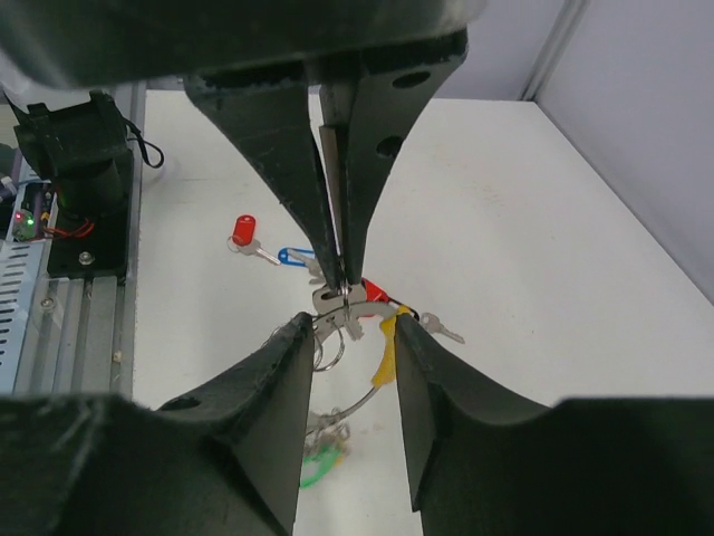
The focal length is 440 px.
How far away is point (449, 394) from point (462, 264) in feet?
1.545

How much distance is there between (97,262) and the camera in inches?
17.16

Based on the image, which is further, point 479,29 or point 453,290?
point 479,29

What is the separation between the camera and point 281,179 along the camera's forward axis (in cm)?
12.0

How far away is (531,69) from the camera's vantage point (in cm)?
86.1

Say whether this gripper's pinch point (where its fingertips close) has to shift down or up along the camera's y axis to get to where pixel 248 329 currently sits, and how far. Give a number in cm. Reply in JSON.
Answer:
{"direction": "down", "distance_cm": 4.0}

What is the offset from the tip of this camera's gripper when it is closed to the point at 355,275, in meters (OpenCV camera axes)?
(0.000, -0.016, 0.023)

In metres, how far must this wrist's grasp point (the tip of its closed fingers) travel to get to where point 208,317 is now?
0.313

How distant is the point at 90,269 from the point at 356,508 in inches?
13.32

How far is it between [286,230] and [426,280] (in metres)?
0.176

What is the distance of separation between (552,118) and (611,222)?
0.986ft

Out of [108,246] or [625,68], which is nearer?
[108,246]

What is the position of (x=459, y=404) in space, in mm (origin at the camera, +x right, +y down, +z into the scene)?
(17, 23, 73)

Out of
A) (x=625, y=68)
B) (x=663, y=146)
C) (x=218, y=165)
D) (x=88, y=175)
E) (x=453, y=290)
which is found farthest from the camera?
(x=625, y=68)

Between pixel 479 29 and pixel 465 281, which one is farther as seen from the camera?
pixel 479 29

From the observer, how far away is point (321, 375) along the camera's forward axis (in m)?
0.410

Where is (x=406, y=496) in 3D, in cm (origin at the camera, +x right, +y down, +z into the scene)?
(4.0, 18.5, 35.5)

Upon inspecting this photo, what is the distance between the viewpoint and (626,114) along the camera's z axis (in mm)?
698

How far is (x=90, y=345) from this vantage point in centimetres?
38.8

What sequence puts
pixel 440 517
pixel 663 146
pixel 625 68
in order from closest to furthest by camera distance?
1. pixel 440 517
2. pixel 663 146
3. pixel 625 68

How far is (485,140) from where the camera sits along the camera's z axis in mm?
730

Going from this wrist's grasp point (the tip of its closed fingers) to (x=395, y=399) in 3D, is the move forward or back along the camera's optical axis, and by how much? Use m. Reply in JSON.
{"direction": "forward", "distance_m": 0.258}

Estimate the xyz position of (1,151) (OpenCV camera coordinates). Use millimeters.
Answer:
(-430, -144, 518)

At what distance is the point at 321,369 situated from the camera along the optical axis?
0.399 m

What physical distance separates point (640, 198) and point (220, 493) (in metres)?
0.800

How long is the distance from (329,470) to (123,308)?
0.248m

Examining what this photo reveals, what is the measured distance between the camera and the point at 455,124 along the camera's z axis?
0.743 m
